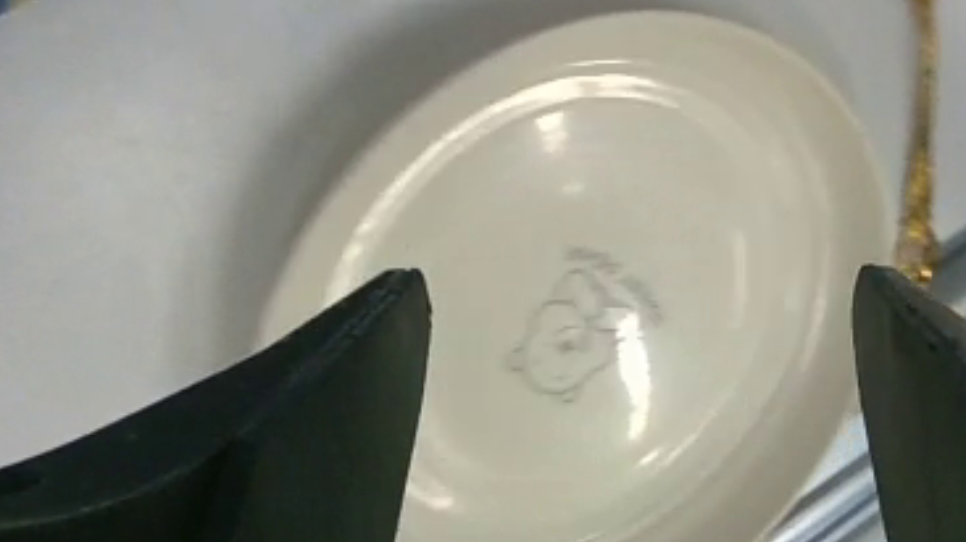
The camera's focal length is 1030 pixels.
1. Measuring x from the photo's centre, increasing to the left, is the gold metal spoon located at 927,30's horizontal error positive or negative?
negative
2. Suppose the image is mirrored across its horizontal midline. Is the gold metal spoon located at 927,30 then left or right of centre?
right
